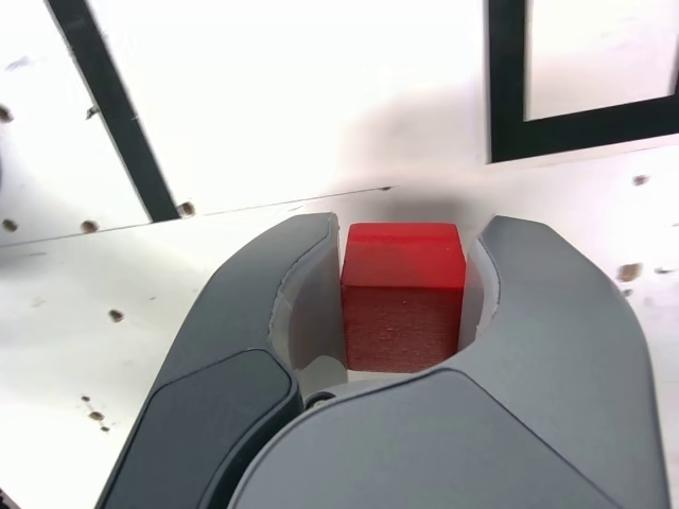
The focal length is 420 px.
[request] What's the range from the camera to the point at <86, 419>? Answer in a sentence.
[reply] The point at <86, 419> lies at roughly 34.0 cm from the camera.
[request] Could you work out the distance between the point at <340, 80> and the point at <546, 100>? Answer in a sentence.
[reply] The distance of the point at <340, 80> from the point at <546, 100> is about 9.7 cm.
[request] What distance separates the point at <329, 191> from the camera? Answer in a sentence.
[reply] The point at <329, 191> appears at a camera distance of 22.2 cm.
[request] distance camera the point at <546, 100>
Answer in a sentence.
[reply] Looking through the camera, the point at <546, 100> is about 19.1 cm away.
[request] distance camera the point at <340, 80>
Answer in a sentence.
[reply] The range from the camera to the point at <340, 80> is 19.3 cm.
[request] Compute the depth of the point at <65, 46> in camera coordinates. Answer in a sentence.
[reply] Along the camera's viewing axis, the point at <65, 46> is 19.5 cm out.
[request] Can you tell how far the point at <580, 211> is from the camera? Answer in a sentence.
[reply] The point at <580, 211> appears at a camera distance of 21.6 cm.
